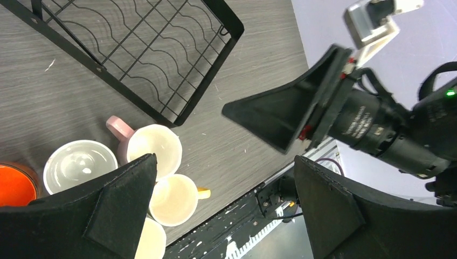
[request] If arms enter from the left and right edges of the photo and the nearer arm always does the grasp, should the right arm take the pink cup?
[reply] No.
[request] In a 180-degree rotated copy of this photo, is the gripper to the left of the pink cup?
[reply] Yes.
